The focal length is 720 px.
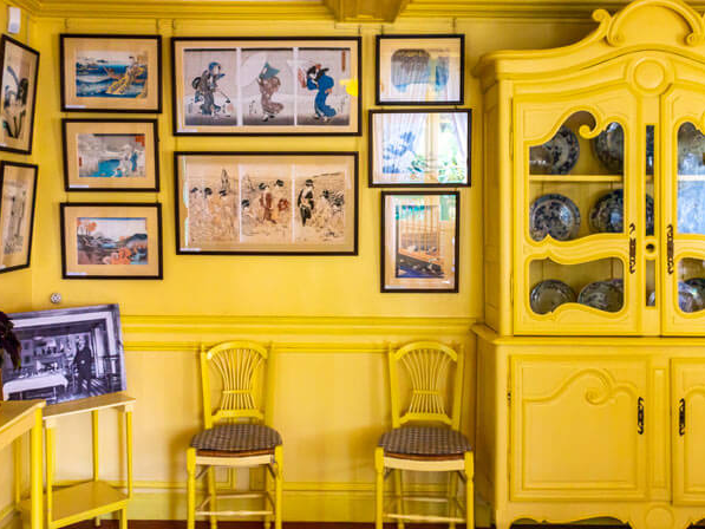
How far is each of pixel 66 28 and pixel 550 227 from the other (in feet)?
8.95

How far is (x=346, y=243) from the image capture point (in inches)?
153

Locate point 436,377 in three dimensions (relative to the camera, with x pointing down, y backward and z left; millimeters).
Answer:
(600, -3832, -445)

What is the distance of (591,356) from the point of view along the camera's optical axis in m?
3.44

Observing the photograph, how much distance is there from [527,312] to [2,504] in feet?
9.03

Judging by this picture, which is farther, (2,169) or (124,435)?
(124,435)

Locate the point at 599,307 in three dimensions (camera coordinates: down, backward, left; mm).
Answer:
(209, -3506, -1196)

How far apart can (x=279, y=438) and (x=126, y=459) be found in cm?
90

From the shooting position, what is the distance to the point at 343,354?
3.92m

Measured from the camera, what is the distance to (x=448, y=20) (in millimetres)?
3835

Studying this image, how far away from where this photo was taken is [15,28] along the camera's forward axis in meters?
3.46

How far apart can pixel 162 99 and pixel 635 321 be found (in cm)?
267

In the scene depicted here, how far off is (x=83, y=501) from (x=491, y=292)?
2.30 metres

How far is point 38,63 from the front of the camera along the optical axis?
147 inches

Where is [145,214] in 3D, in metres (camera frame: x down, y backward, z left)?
(-0.27, -3.85, 1.11)

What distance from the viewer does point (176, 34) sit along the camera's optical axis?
12.6 feet

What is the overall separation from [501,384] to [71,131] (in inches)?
102

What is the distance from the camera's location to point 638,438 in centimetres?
347

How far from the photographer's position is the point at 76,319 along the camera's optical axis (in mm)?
3563
